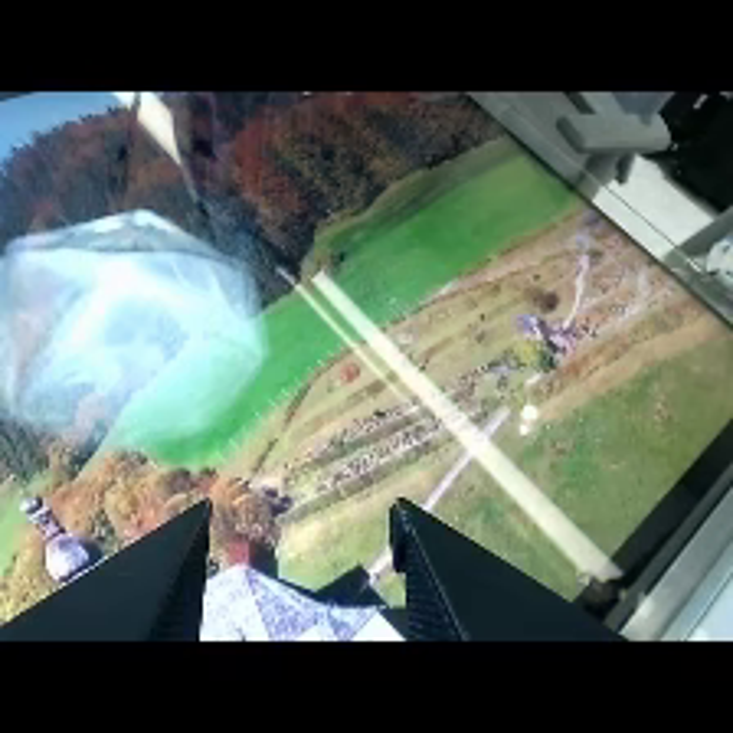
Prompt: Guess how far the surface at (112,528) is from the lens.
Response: around 65.8 cm

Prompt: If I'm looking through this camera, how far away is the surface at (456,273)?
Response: around 95.2 cm

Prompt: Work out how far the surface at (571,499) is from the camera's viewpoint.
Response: around 81.1 cm

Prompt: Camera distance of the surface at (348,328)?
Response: around 85.4 cm

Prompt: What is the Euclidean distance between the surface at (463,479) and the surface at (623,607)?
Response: around 19.2 cm

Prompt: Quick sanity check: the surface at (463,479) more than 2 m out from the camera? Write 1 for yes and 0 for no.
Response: 0

